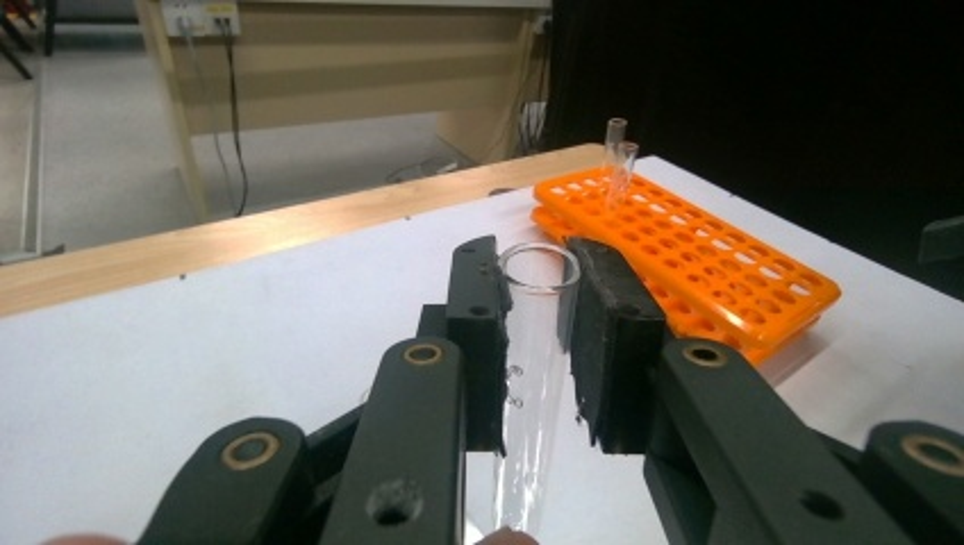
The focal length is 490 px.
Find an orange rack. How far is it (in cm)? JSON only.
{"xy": [742, 298], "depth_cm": 35.4}
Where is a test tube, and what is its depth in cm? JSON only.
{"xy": [539, 266], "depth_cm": 11.0}
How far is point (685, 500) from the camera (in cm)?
7.0
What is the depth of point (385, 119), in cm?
246.9
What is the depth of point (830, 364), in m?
0.379
